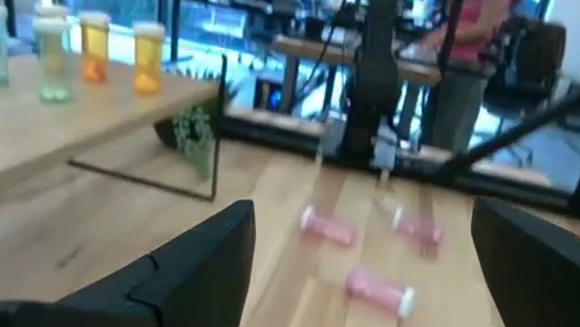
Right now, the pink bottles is 31.5 cm from the gripper tips.
